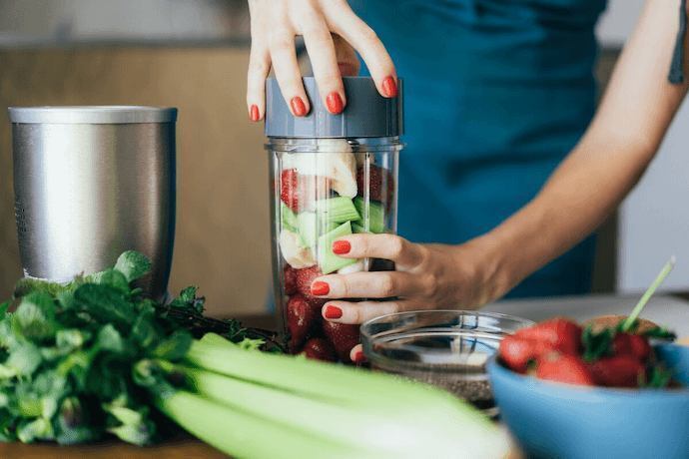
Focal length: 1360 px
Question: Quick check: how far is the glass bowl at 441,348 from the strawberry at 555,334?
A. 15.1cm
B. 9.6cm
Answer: A.

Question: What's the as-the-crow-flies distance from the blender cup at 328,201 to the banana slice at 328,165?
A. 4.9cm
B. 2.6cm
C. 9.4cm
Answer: B.

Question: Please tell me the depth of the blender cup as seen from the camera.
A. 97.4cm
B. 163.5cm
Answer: A.

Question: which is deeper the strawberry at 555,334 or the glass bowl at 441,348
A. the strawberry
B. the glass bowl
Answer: B.

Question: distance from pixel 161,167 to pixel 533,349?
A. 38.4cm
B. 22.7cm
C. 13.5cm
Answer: A.

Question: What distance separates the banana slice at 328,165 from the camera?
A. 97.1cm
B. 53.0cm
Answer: A.

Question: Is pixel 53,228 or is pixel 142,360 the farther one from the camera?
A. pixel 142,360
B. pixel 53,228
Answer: B.

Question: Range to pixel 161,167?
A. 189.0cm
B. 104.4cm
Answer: B.

